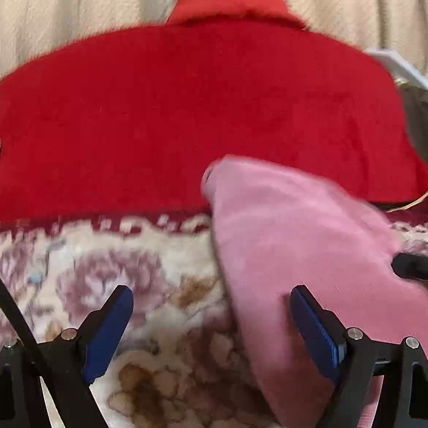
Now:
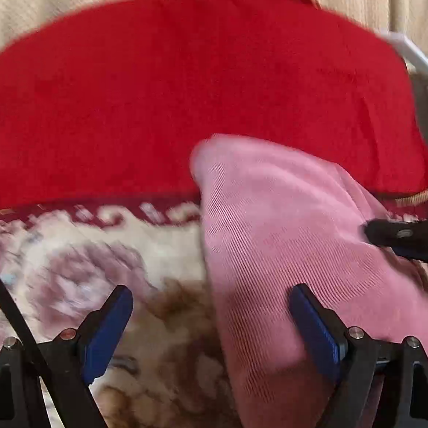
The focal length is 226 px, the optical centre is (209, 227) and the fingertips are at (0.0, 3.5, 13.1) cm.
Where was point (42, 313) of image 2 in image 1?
[68, 307]
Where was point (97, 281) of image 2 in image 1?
[121, 279]
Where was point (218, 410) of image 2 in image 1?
[231, 380]
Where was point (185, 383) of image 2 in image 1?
[201, 358]
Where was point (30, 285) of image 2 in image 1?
[55, 284]
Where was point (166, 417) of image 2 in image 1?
[184, 389]
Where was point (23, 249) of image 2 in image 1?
[46, 253]
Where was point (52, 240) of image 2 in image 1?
[76, 245]
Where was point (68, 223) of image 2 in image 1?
[90, 231]
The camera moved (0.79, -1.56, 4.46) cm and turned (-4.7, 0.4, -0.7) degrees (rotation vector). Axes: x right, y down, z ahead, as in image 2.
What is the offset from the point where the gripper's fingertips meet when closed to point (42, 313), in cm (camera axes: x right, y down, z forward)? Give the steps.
In image 1: (68, 307)
Lens distortion: too large to triangulate
Depth by eye ≈ 16.5 cm
Right of the camera ≈ -16.4 cm
Down from the camera ≈ 8.5 cm
Offset = (right, down, depth) − fingertips = (-16.4, 8.5, 16.5) − (0.0, 3.5, 13.1) = (-16.4, 5.0, 3.4) cm
Is that point where the fingertips would close? no
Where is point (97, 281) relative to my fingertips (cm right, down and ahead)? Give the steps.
In image 1: (121, 279)
Lens distortion: too large to triangulate
Depth by eye ≈ 21.0 cm
Right of the camera ≈ -11.7 cm
Down from the camera ≈ 5.6 cm
Offset = (right, down, depth) − fingertips = (-11.7, 5.6, 21.0) − (0.0, 3.5, 13.1) = (-11.7, 2.1, 7.9) cm
Is that point where the fingertips would close? no
